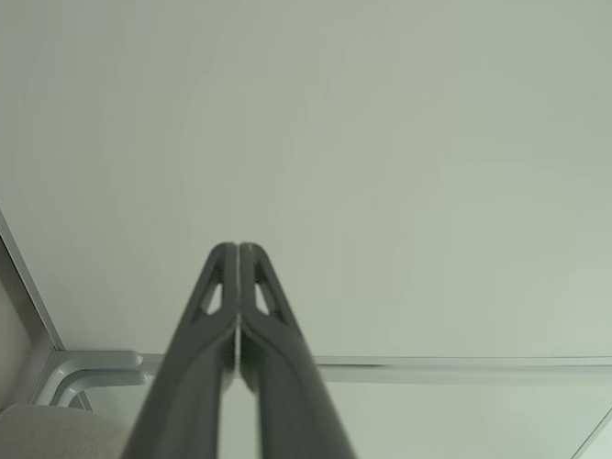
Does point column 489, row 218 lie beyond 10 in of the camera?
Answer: yep
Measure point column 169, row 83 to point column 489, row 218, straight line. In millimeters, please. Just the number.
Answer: 479
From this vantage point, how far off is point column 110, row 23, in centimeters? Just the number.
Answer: 49.1
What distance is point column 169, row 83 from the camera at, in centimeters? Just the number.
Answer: 53.8
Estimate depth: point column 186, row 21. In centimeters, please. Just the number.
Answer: 50.0
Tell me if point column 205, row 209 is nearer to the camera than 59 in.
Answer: yep
